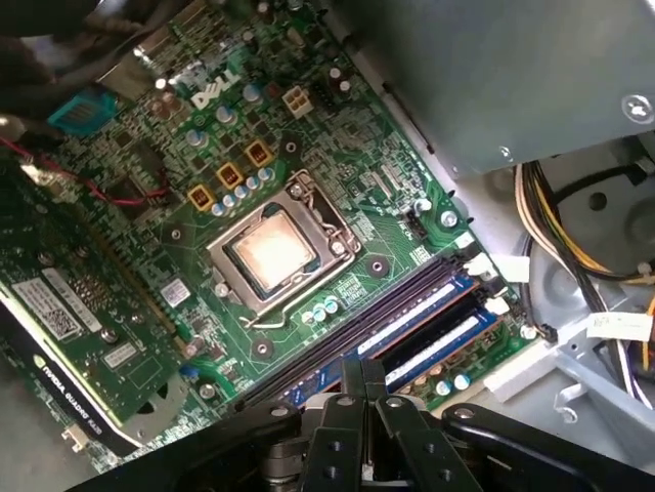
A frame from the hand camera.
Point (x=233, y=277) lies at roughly 20.8 centimeters from the camera.
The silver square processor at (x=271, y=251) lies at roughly 20.6 centimeters from the camera.
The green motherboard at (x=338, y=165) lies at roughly 20.5 centimeters from the camera.
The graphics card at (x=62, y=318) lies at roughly 15.4 centimeters from the camera.
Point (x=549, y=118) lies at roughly 10.3 centimeters from the camera.
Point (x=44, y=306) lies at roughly 15.0 centimeters from the camera.
